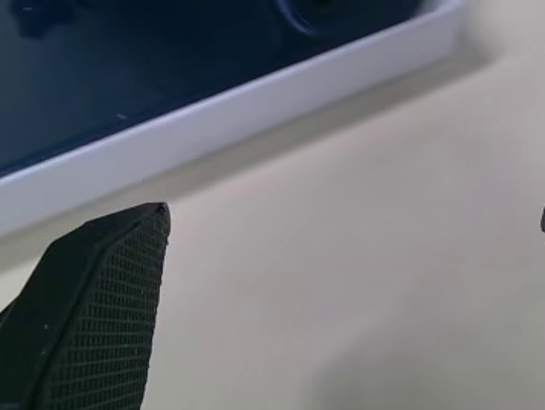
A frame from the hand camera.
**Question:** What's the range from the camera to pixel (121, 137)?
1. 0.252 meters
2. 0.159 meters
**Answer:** 2. 0.159 meters

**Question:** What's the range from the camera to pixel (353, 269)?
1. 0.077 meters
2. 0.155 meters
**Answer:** 2. 0.155 meters

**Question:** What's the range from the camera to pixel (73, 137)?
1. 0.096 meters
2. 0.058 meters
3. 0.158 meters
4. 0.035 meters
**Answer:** 3. 0.158 meters

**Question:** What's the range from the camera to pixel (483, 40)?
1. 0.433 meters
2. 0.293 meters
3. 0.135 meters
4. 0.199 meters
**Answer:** 4. 0.199 meters

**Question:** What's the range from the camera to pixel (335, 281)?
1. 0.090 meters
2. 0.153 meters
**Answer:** 2. 0.153 meters

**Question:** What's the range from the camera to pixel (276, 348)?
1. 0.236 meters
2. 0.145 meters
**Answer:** 2. 0.145 meters

